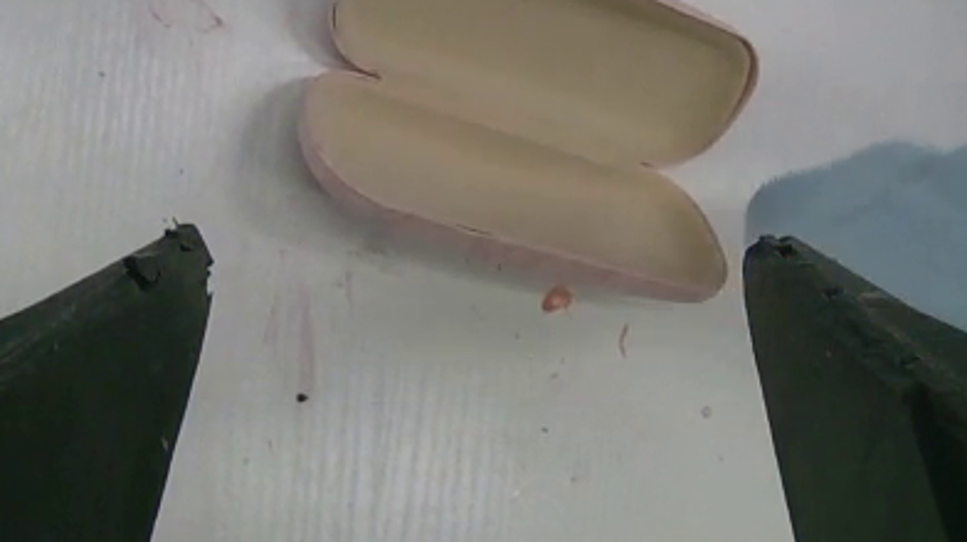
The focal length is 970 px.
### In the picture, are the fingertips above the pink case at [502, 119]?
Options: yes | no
no

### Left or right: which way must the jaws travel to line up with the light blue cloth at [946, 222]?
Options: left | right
right

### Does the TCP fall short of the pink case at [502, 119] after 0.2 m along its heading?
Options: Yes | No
No

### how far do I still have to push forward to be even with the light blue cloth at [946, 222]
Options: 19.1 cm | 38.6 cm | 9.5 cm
19.1 cm

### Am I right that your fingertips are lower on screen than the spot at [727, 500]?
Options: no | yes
no

